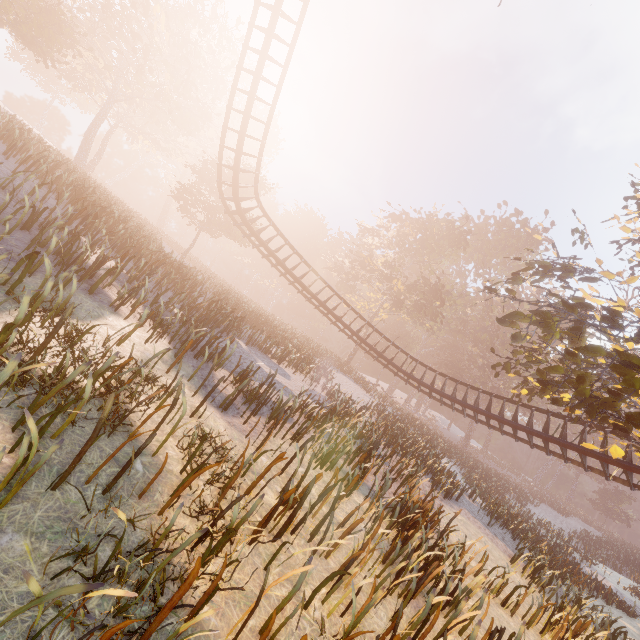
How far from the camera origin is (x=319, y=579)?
17.0 feet

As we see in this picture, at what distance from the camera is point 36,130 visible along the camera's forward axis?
2034 inches

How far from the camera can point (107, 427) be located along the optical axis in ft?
15.8

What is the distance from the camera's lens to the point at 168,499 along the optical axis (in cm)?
449

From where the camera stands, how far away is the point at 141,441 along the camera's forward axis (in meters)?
5.07

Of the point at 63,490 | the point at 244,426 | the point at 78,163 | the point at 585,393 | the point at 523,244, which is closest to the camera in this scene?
the point at 63,490

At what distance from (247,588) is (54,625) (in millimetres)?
2193

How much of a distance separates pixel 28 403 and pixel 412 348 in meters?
54.2

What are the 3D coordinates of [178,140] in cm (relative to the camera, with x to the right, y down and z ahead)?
(-1879, -2384, 4250)

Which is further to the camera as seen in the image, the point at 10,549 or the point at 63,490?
the point at 63,490

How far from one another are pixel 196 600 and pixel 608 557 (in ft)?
160

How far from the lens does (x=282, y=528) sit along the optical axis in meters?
5.15

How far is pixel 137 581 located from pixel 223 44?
46571 mm

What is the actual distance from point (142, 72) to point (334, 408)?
110 feet

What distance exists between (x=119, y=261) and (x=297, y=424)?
7.39 meters

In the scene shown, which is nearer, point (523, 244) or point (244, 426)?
point (244, 426)

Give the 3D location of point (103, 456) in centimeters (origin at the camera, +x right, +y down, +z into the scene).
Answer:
(-293, 185, 433)

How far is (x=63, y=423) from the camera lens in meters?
4.32

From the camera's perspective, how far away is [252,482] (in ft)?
18.5

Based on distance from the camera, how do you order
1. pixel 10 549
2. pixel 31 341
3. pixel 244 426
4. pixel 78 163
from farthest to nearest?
pixel 78 163 → pixel 244 426 → pixel 31 341 → pixel 10 549

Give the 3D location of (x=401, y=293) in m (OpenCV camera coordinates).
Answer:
(10.55, -3.43, 41.44)

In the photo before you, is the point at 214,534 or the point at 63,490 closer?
the point at 63,490

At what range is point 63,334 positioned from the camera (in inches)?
223
